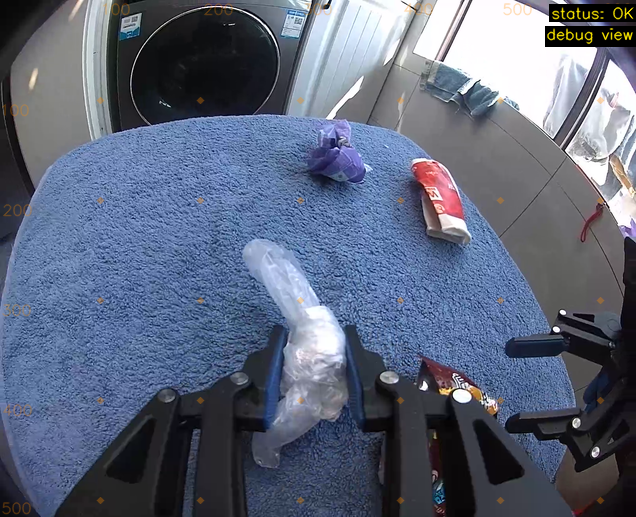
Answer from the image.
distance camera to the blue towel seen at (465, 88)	49.2 cm
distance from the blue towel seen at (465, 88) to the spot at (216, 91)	78.5 cm
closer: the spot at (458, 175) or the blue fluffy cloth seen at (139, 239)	the blue fluffy cloth seen at (139, 239)
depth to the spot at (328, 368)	9.3 cm
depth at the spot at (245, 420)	6.4 cm
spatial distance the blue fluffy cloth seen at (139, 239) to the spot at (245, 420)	14.7 cm
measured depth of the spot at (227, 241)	15.9 cm
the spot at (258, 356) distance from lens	9.4 cm
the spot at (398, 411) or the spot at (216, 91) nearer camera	the spot at (398, 411)
